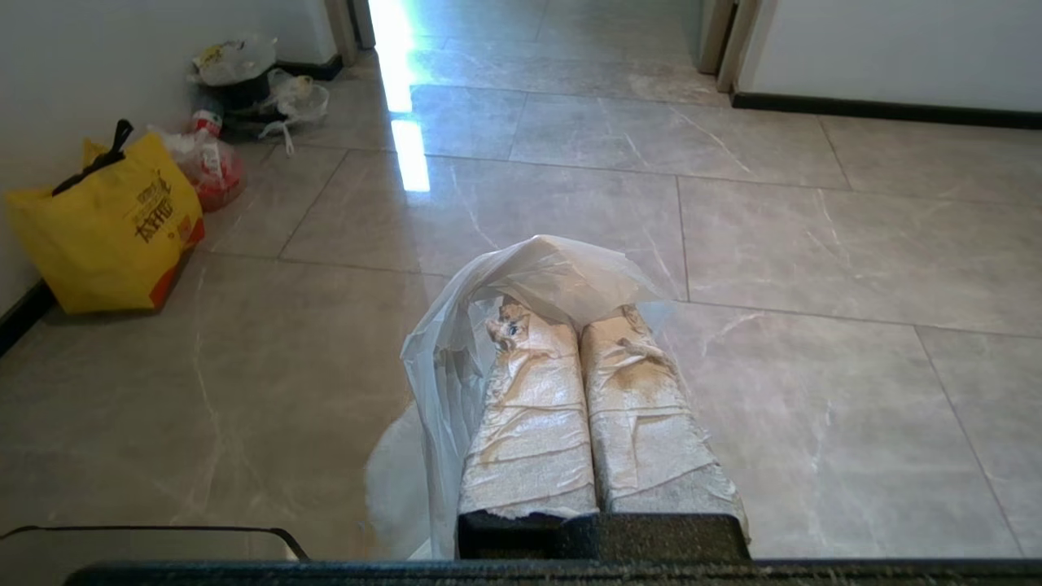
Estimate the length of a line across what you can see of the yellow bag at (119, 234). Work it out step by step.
Actual span ≈ 24.6 cm
Endpoints: (80, 174), (162, 301)
Span in pixels = √((162 − 80)² + (301 − 174)²) = 151 px
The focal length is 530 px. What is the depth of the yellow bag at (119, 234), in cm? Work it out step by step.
Depth = focal length × actual span / span in pixels = 530 × 24.6 / 151 = 86.3 cm
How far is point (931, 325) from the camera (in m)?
0.97
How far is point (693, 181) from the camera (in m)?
1.26
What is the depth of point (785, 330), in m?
0.96
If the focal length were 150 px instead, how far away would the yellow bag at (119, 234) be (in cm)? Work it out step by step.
Depth = focal length × actual span / span in pixels = 150 × 24.6 / 151 = 24.4 cm
